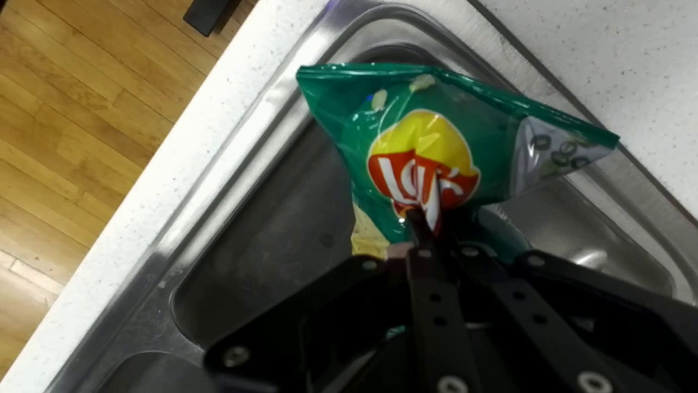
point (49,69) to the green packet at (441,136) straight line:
136.2 centimeters
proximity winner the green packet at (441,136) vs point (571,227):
the green packet at (441,136)
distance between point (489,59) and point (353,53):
10.7 centimeters
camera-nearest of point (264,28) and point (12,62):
point (264,28)
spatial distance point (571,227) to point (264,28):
41.7 centimeters
